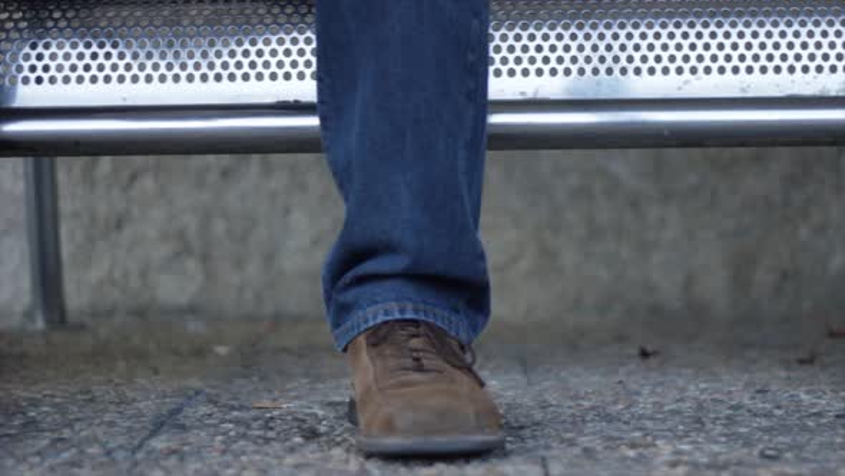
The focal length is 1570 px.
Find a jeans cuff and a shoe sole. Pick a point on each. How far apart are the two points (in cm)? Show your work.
Jeans cuff: pixel (403, 313), depth ≈ 129.0 cm
Shoe sole: pixel (424, 442), depth ≈ 122.2 cm
Gap across the image ≈ 9.9 cm
Depth gap = 129.0 − 122.2 = 6.8 cm
Straight-line distance = √(gap across the image² + depth gap²) = √(9.9² + 6.8²) = 12.0 cm
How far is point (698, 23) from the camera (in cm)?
149.4
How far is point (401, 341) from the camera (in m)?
1.284
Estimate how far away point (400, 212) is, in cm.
126.0
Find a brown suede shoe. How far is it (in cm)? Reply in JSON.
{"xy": [420, 393], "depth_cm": 124.0}
